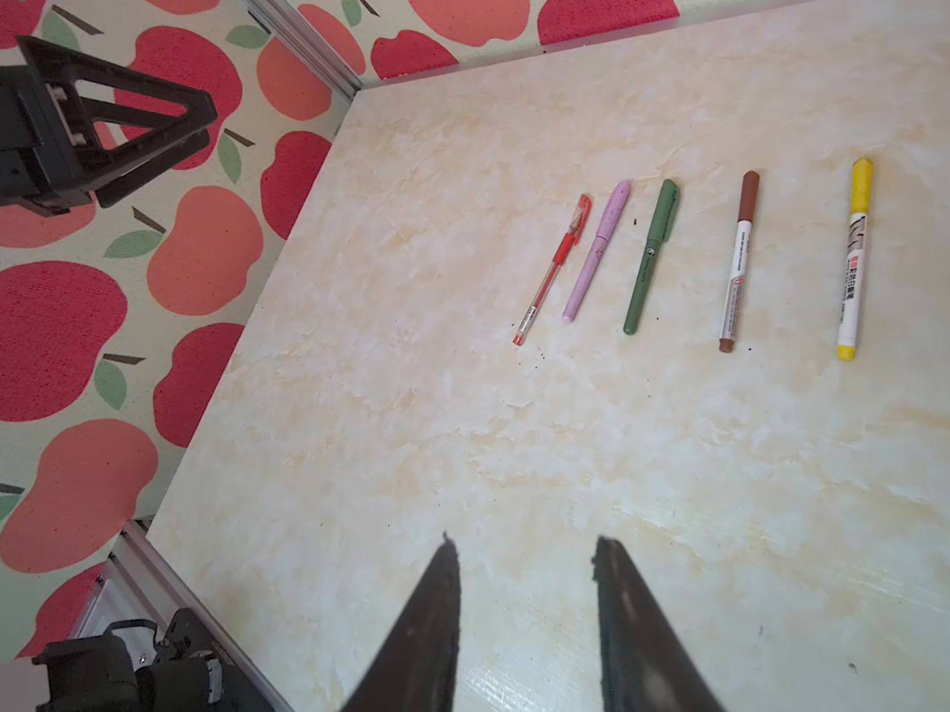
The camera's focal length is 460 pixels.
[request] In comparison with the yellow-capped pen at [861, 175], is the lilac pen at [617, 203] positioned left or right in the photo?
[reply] Left
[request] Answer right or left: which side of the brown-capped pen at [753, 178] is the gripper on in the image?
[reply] Left
